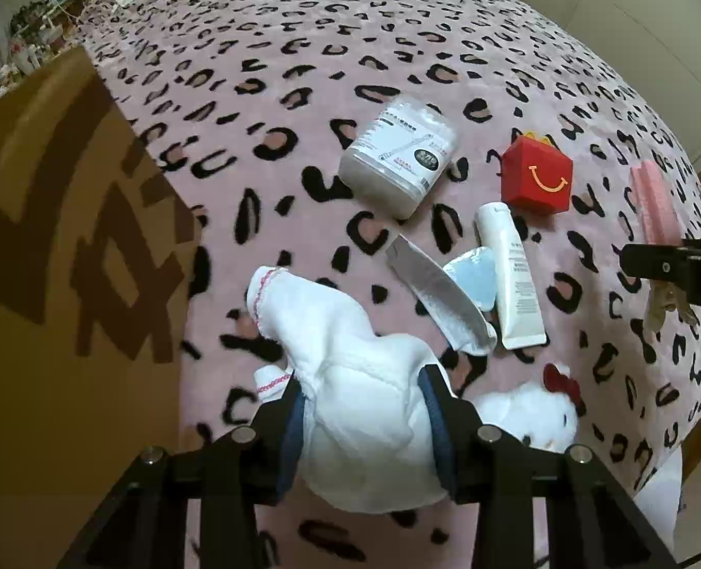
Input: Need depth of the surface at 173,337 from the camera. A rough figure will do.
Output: 19 centimeters
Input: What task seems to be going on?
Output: Picking up a white fabric item
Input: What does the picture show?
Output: A gripper holds a bunched white fabric item over a pink leopard-print cover scattered with small items, beside a cardboard box.
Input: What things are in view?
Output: A white fabric item, a clear container with a white label, a small red box with a smile, a white tube, a silvery packet, a pale blue item, a white plush with a red bow, a pink item and a cardboard box.
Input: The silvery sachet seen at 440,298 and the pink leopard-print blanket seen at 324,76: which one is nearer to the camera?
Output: The silvery sachet
